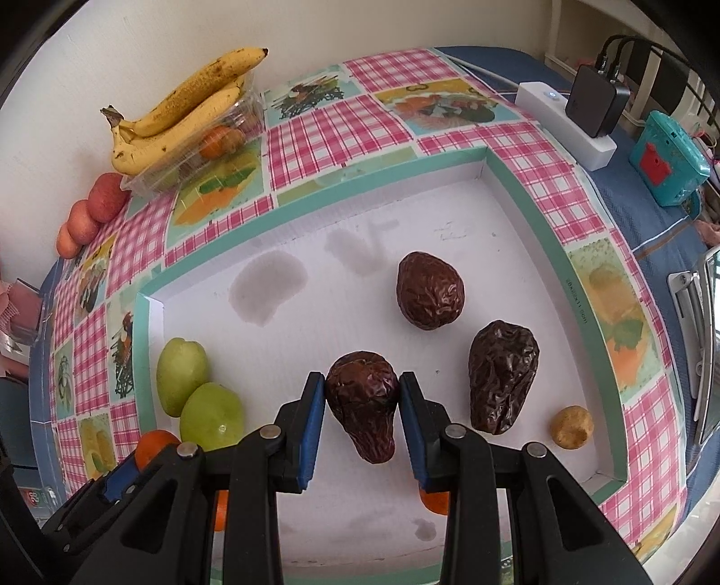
Operator: Can you tell me which is farther away, pixel (255, 150) or pixel (472, 143)?
Robot: pixel (255, 150)
Operator: Find the depth of pixel (461, 282). (Unit: cm)
Robot: 12.6
Operator: What distance separates pixel (148, 251) from the camera? (Unit: cm)
Robot: 21.7
Operator: Pixel (255, 150) is how far from pixel (197, 273)? (Unit: cm)
Robot: 14.2
Operator: How far is pixel (148, 251) to pixel (448, 111)? (Unit: cm)
Robot: 32.1
Operator: Estimate the camera's range to pixel (197, 273). (Unit: cm)
Robot: 18.3
Operator: Guess how far pixel (448, 111) is from the lens. (Unit: cm)
Robot: 19.3
Operator: Give the 3D distance separating pixel (461, 282) and pixel (472, 143). (Unit: cm)
Robot: 13.3
